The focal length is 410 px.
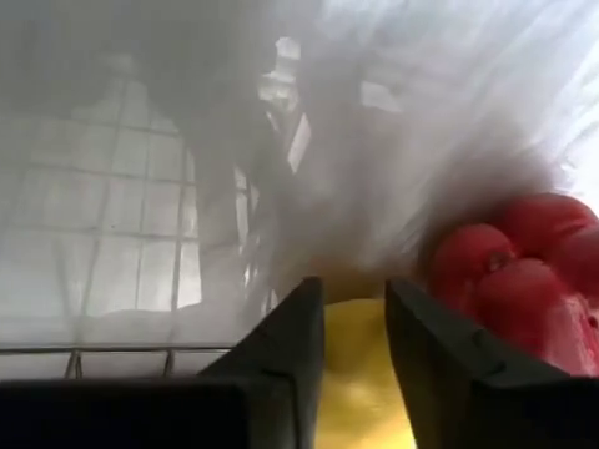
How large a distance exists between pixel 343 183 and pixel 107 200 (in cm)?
6.2

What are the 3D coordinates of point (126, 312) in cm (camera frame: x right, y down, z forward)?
(-5.9, 3.0, 13.9)

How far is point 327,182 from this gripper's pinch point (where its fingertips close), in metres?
0.03

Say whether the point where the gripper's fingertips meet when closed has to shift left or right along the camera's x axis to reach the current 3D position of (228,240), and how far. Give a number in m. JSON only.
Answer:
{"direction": "left", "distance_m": 0.035}

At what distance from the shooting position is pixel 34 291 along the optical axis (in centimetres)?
12.3

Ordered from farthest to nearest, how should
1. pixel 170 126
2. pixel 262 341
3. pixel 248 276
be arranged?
pixel 248 276 > pixel 170 126 > pixel 262 341

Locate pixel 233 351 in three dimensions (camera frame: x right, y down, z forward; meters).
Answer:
(-0.011, 0.021, 0.067)

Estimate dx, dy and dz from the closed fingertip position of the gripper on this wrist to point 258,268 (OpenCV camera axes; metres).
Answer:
(-0.027, -0.004, 0.026)

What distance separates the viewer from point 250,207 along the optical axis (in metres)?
0.11

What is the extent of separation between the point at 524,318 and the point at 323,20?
0.09 meters

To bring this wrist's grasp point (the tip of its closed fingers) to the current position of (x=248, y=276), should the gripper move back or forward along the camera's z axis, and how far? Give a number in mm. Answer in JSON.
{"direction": "forward", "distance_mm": 28}

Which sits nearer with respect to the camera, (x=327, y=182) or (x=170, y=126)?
(x=170, y=126)

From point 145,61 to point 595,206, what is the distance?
0.508 feet

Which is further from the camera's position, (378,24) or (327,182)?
(327,182)

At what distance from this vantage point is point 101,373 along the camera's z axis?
163mm

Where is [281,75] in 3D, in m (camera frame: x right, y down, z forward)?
(-0.004, -0.032, 0.086)

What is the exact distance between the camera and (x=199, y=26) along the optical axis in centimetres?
7.6

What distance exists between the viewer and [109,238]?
114 mm

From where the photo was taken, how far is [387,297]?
0.324 ft

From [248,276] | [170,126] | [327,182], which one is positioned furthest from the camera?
[248,276]

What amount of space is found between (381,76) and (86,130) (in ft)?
0.22

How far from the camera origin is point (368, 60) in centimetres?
8.7

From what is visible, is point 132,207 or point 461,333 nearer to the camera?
point 461,333

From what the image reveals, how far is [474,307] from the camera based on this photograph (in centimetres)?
11.3

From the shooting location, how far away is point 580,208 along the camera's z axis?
12.0cm

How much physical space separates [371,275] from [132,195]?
8.6 centimetres

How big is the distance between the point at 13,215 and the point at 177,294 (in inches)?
2.09
